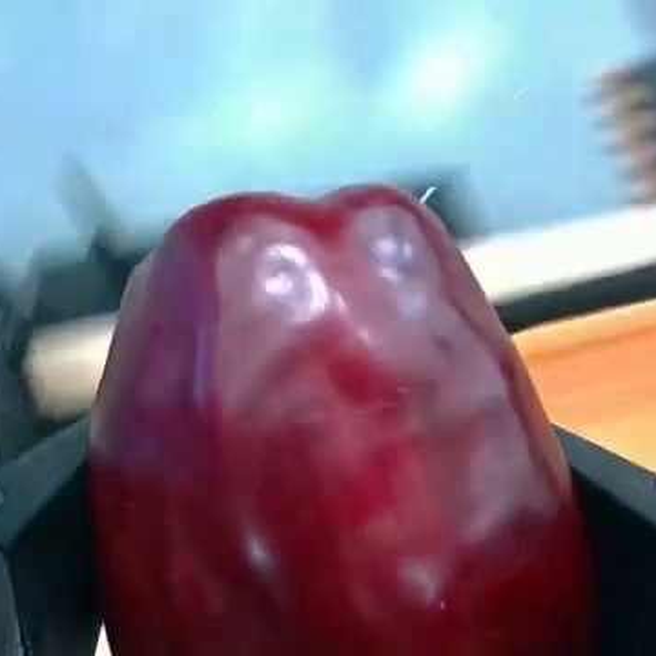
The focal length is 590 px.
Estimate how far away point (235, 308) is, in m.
0.069
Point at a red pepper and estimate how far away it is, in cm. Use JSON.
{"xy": [338, 512], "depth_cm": 6.1}
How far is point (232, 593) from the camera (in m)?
0.062
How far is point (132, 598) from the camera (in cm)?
6.9
